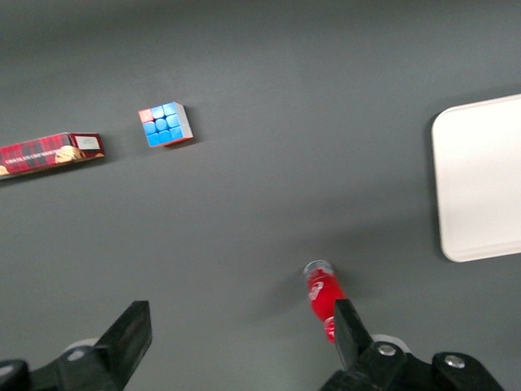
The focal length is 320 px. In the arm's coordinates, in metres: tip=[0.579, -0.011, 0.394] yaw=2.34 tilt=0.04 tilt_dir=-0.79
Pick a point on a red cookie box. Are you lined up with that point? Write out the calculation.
Red cookie box: at (49, 153)
Spot straight below the gripper: (262, 192)
Gap right in the image: about -0.309 m
Gap up in the image: about 0.071 m
Image right, in the arm's axes = (cos(yaw), sin(yaw)) = (cos(2.34), sin(2.34)) = (-0.696, 0.718)
Image up, in the arm's axes = (-sin(yaw), cos(yaw)) = (-0.718, -0.696)
Move = gap right * image right + gap up * image up = -0.309 * (-0.696, 0.718) + 0.071 * (-0.718, -0.696) = (0.164, -0.271) m
New position = tip + move = (0.579, -0.011) + (0.164, -0.271) = (0.743, -0.282) m
Length of the move = sqrt(0.164^2 + (-0.271)^2) = 0.317 m
Lined up (within 0.02 m)? 0.317 >= 0.02, so no
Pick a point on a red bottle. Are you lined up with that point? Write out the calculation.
Red bottle: at (322, 292)
Spot straight below the gripper: (262, 192)
Gap right in the image: about 0.091 m
Gap up in the image: about -0.136 m
Image right, in the arm's axes = (cos(yaw), sin(yaw)) = (cos(2.34), sin(2.34)) = (-0.696, 0.718)
Image up, in the arm's axes = (-sin(yaw), cos(yaw)) = (-0.718, -0.696)
Move = gap right * image right + gap up * image up = 0.091 * (-0.696, 0.718) + (-0.136) * (-0.718, -0.696) = (0.034, 0.160) m
New position = tip + move = (0.579, -0.011) + (0.034, 0.160) = (0.613, 0.149) m
Length of the move = sqrt(0.034^2 + 0.160^2) = 0.164 m
Lined up (within 0.02 m)? 0.164 >= 0.02, so no
